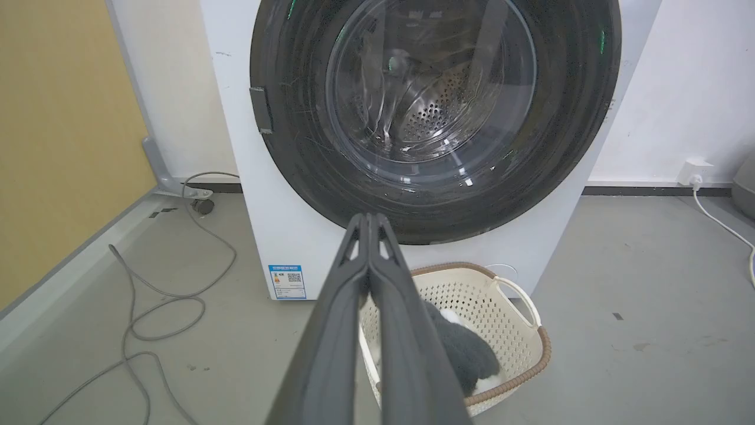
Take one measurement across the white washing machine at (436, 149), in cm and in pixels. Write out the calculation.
Actual size ~ 60.1 cm
Endpoints: (233, 149), (599, 149)
Size in the image = 599 - 233 = 366 px
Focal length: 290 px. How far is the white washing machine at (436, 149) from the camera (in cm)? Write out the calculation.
Distance from the camera = focal length * actual size / size in the image = 290 * 60.1 / 366 = 47.6 cm
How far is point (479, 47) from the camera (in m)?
0.411
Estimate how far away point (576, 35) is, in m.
0.347
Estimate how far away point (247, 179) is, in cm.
48.9
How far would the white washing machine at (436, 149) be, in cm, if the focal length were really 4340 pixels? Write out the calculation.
Distance from the camera = focal length * actual size / size in the image = 4340 * 60.1 / 366 = 712.7 cm
